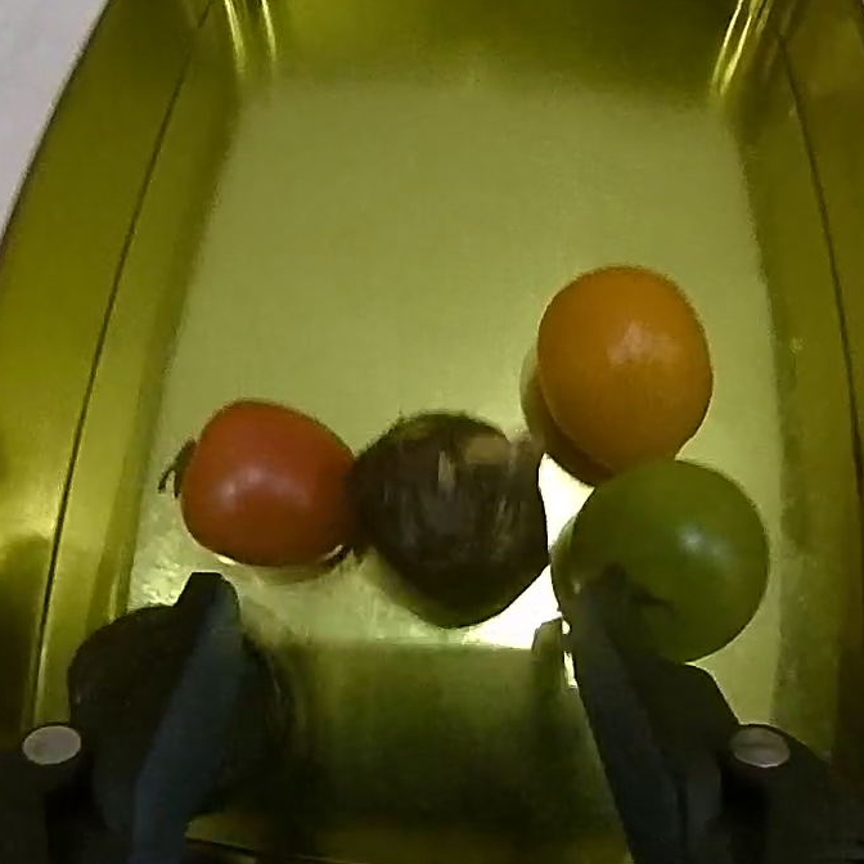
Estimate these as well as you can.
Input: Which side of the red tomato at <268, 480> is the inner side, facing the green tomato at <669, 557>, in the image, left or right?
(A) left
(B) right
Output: B
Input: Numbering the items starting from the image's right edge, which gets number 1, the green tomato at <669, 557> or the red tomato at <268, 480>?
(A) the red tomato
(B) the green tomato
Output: B
